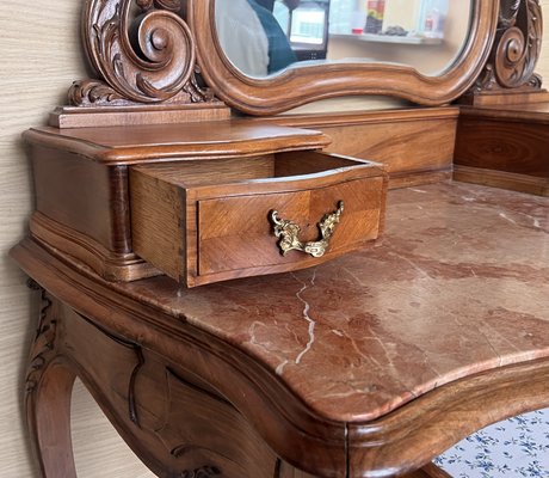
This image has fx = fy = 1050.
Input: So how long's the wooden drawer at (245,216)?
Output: From one end to the other, the wooden drawer at (245,216) is roughly 0.31 m.
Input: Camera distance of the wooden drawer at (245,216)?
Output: In this image, the depth of the wooden drawer at (245,216) is roughly 1.25 m.
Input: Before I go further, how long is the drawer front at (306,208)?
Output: In real life, the drawer front at (306,208) is about 0.23 m long.
